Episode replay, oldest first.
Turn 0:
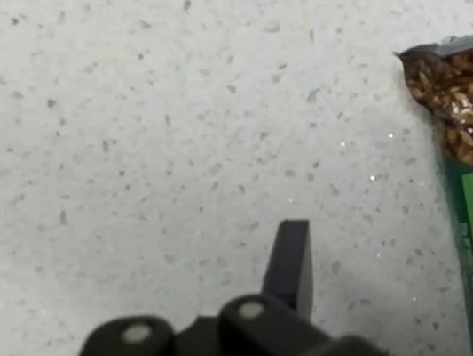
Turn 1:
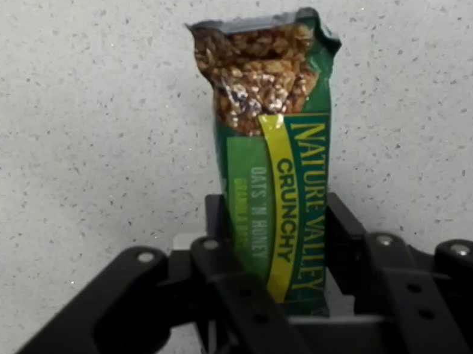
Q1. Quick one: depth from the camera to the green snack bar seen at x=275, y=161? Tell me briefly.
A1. 5.9 in.

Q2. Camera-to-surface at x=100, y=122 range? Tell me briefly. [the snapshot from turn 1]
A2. Depth: 9.9 in.

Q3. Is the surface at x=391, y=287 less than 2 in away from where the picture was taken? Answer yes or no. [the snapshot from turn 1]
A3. no

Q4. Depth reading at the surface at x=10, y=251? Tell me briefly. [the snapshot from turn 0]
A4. About 9.0 in.

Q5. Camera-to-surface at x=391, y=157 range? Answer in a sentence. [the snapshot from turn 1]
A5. Its depth is about 10.1 in.

